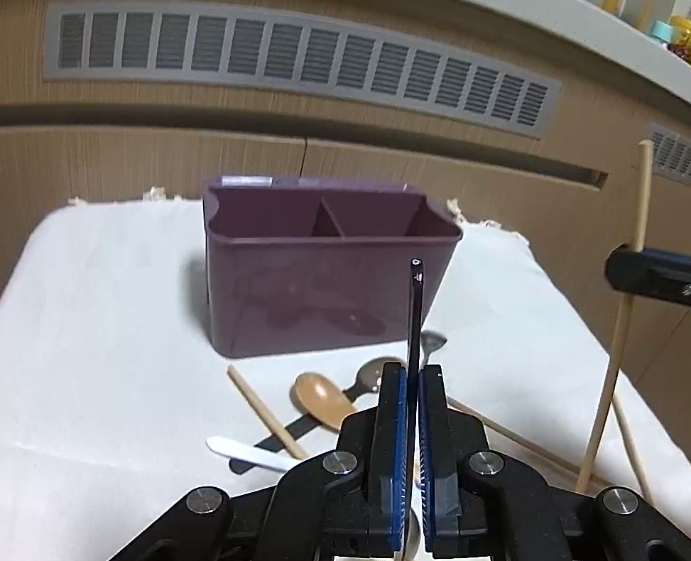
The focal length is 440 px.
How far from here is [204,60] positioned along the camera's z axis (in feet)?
1.229

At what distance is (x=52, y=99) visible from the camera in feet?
1.165

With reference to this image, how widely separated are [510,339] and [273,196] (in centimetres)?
25.6

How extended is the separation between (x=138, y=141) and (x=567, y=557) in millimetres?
480

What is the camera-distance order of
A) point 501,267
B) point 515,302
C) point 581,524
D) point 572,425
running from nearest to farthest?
point 581,524
point 572,425
point 515,302
point 501,267

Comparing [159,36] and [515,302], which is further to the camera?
[515,302]

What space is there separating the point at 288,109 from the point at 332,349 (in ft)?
0.808

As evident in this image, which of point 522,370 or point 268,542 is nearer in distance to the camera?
point 268,542

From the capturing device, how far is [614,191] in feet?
1.879

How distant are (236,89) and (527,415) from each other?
404mm

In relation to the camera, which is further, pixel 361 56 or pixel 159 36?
pixel 361 56

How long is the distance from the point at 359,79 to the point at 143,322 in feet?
1.019

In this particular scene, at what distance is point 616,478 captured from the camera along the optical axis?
10.82 inches

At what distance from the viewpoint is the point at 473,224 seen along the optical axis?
55.1 centimetres

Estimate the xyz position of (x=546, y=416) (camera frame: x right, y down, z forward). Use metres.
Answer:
(0.163, 0.116, 0.324)

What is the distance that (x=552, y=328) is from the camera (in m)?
0.423

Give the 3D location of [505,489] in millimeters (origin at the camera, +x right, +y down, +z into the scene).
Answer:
(28, 39, 71)

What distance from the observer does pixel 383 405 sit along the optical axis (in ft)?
0.336

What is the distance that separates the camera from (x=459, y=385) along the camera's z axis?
1.117 feet

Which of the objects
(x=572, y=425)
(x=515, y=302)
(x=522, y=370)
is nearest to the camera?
(x=572, y=425)

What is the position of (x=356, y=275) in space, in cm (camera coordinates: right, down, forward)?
(0.7, -0.4, 30.6)

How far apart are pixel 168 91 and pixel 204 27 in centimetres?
7.3

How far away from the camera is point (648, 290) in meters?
0.149
